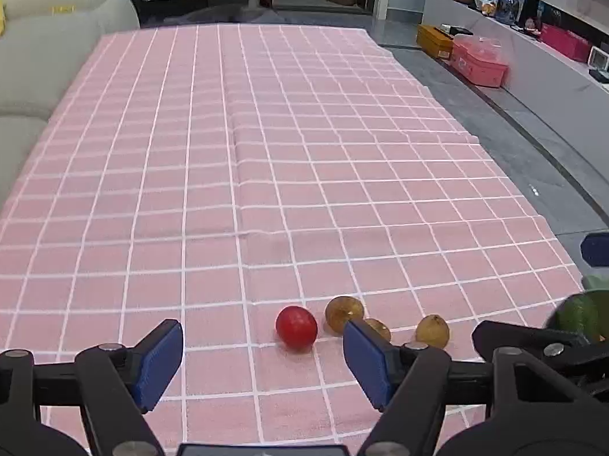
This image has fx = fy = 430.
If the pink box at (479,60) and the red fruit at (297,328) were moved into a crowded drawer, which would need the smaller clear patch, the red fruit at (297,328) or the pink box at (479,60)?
The red fruit.

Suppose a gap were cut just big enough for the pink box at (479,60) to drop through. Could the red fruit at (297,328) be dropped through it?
Yes.

